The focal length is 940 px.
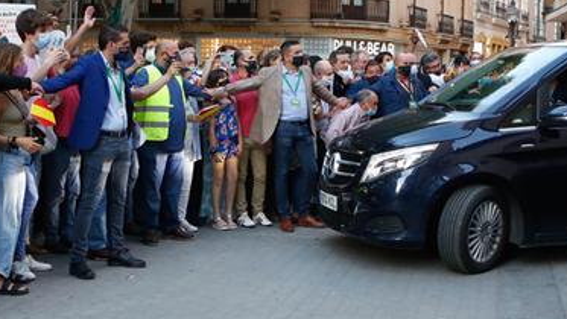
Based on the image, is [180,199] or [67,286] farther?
[180,199]

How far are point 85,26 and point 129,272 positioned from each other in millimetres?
2261

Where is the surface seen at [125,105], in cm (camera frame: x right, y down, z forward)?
(-136, -47, 812)

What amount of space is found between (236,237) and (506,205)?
3.03m

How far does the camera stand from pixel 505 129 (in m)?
8.26

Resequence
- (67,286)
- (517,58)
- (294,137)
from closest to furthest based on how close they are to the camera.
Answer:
(67,286) < (517,58) < (294,137)

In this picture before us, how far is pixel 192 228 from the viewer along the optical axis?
1012 centimetres

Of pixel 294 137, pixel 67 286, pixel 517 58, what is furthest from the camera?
pixel 294 137

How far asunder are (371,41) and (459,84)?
106 ft

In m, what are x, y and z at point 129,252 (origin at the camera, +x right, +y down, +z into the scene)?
(-1.40, 0.85, 8.66)

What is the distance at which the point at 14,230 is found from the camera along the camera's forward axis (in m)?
7.26

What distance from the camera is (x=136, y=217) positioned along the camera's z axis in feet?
32.5

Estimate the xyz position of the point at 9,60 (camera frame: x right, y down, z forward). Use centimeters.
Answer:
(-208, -76, 715)

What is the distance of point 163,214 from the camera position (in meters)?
9.94

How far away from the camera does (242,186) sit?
10.9 meters

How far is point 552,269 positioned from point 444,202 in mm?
1181

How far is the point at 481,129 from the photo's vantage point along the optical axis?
8.19 metres

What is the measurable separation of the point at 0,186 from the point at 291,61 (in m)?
4.58

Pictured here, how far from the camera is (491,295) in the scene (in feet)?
24.6

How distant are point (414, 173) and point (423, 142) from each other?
314mm

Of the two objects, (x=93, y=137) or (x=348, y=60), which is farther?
(x=348, y=60)

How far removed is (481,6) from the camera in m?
57.2

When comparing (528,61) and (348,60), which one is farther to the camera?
(348,60)
